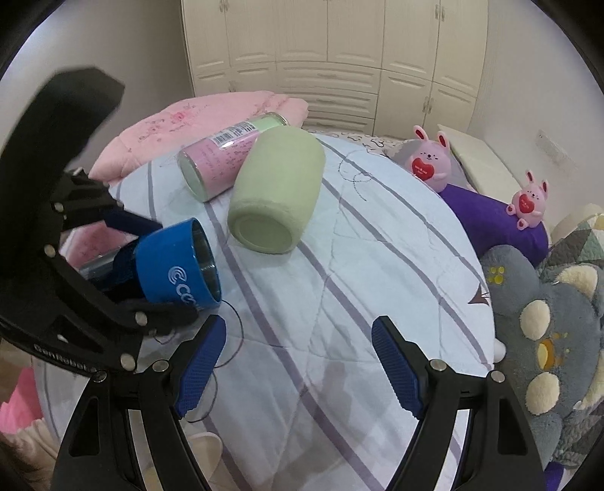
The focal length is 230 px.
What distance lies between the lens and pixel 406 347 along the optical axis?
83 mm

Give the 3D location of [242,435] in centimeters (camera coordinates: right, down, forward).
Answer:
(-3.3, 10.7, 10.8)

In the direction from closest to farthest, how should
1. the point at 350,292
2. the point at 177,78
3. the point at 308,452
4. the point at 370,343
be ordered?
the point at 308,452 → the point at 370,343 → the point at 350,292 → the point at 177,78

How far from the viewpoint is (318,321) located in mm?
156

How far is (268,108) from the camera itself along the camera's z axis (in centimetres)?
100.7

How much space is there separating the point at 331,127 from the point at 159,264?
6.144 feet

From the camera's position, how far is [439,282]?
0.557 ft

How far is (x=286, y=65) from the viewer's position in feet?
4.232

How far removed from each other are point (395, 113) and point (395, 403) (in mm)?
1870

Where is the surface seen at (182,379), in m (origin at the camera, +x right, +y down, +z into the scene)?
(-0.039, 0.041, 0.065)

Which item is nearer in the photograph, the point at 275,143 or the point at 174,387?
the point at 174,387

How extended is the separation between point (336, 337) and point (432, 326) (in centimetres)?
7.4

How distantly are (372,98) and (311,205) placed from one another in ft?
5.707

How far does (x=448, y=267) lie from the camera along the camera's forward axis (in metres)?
0.178

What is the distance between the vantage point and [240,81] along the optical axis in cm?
143.7

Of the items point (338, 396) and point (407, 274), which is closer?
point (338, 396)

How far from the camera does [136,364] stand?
0.075m
